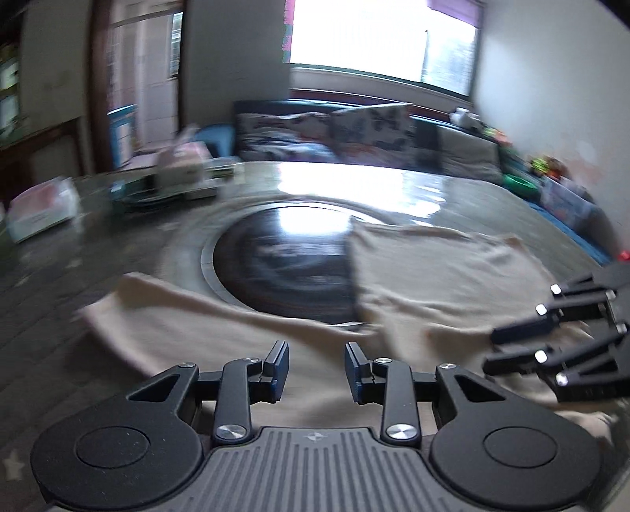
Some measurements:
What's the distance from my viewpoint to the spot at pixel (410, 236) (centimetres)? 37 centimetres
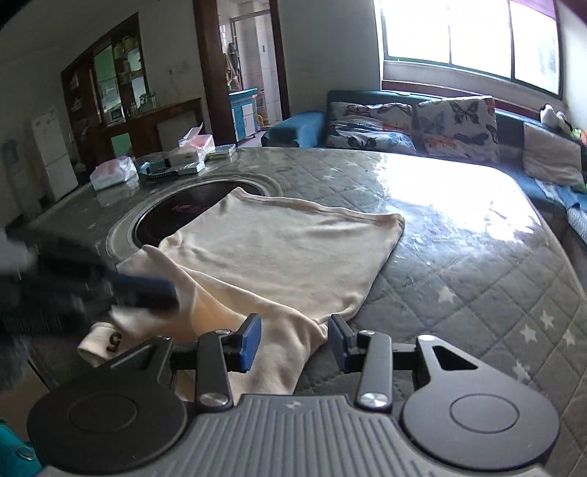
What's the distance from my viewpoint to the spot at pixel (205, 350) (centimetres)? 8 centimetres
